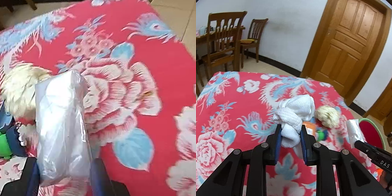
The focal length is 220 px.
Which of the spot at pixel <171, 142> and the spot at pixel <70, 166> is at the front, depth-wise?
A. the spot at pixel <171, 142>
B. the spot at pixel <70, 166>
B

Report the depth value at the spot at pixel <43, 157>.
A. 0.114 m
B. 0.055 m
A

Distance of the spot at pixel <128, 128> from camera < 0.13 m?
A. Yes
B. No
B

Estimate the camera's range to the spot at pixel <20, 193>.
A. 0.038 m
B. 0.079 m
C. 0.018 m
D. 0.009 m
B

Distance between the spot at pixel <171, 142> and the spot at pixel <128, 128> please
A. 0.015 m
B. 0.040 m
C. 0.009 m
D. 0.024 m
B

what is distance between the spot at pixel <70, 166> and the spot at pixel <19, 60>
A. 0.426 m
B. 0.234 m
B

